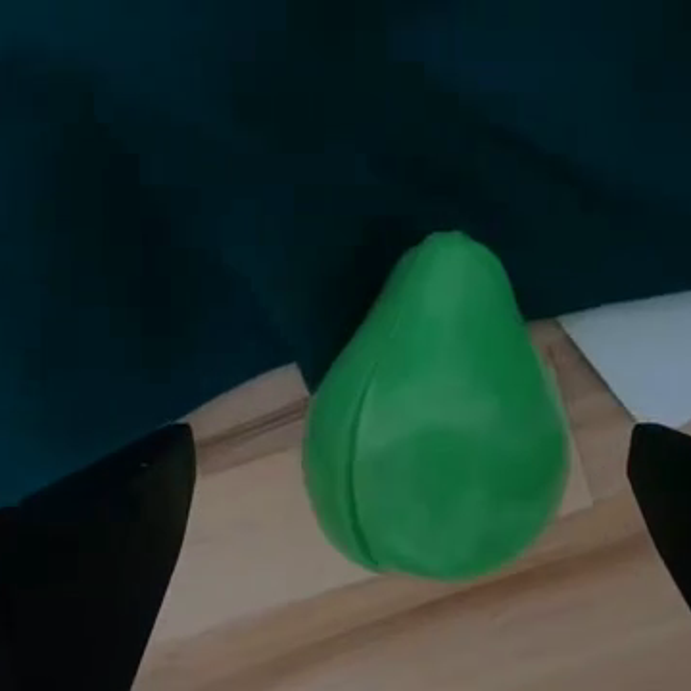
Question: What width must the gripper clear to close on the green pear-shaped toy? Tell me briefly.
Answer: 1.8 inches, roughly.

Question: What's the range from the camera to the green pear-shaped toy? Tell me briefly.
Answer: Looks like 4.1 inches.

